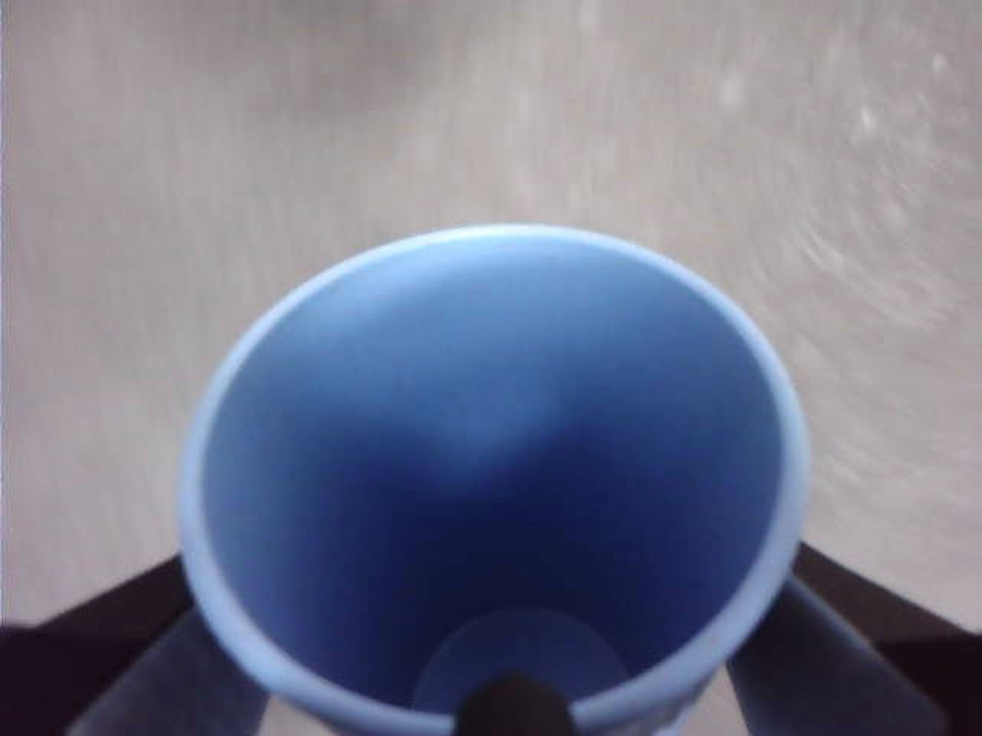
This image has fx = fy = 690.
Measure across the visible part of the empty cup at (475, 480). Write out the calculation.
Physical size ≈ 6.9 cm
Edge pixels: (181, 487), (805, 474)
Apparent size = √((805 - 181)² + (487 - 474)²) = 624 px
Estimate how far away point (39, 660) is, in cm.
7.2
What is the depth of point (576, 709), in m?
0.06
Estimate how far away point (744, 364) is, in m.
0.09
